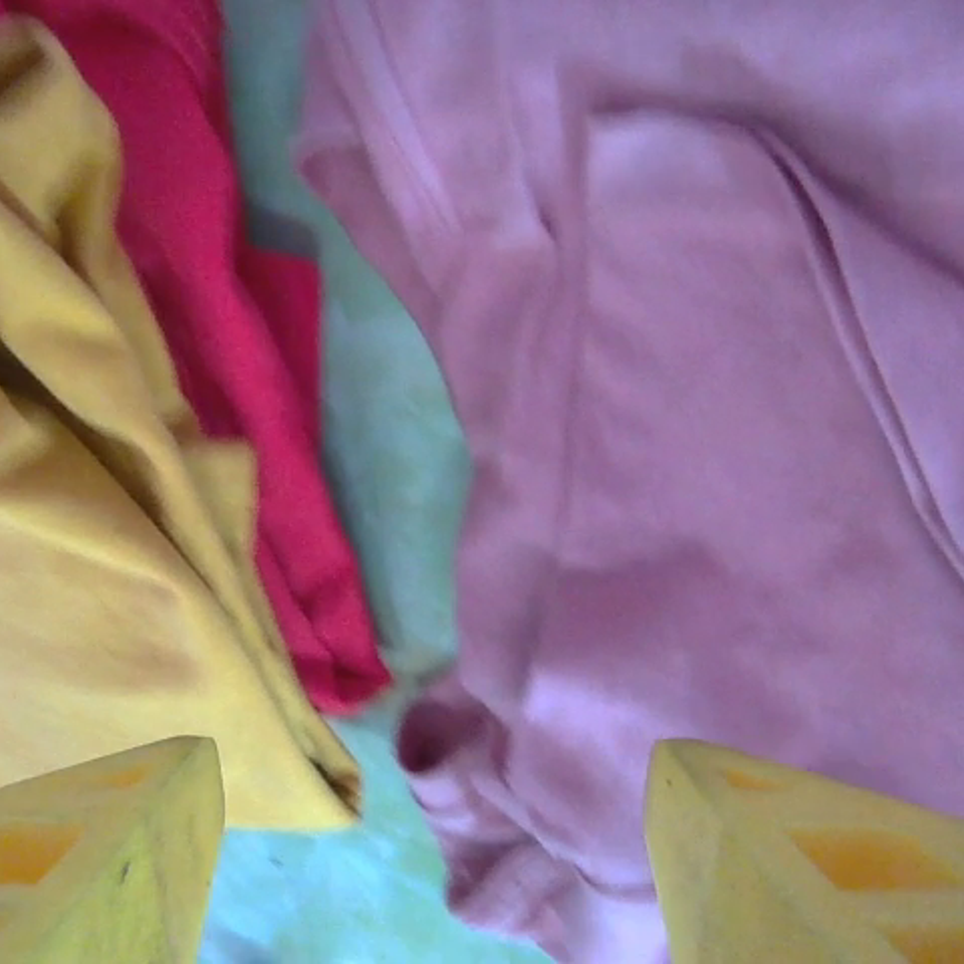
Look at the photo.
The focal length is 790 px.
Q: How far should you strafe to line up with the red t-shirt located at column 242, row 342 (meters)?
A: From here, 0.042 m to the left.
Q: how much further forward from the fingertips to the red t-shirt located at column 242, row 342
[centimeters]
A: Around 9.7 cm forward.
